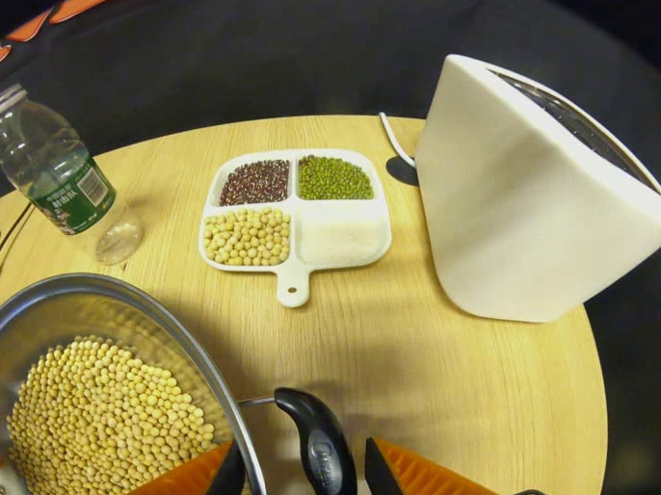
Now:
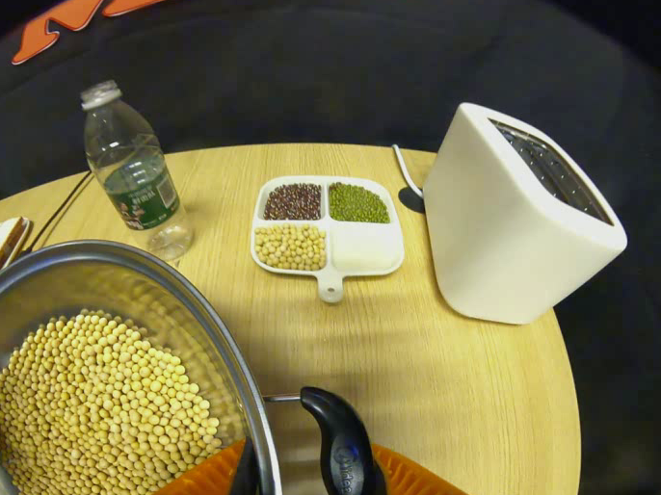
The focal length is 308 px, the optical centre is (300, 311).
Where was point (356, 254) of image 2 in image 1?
[328, 241]
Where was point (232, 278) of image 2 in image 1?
[182, 278]
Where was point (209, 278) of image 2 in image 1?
[157, 279]
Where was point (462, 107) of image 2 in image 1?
[454, 60]
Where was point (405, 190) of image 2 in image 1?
[393, 159]
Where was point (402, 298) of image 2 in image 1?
[390, 291]
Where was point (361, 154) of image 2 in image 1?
[341, 124]
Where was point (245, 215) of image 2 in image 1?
[200, 202]
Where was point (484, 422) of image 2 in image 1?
[495, 450]
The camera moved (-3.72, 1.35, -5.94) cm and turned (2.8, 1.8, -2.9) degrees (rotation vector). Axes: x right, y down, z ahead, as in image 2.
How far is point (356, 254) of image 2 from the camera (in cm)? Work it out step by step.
Match in image 1: (328, 241)
Lens distortion: too large to triangulate
Depth by eye ~ 29.3 cm
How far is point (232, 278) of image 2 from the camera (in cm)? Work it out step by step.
Match in image 1: (182, 278)
Lens distortion: too large to triangulate
Depth by eye ~ 30.2 cm
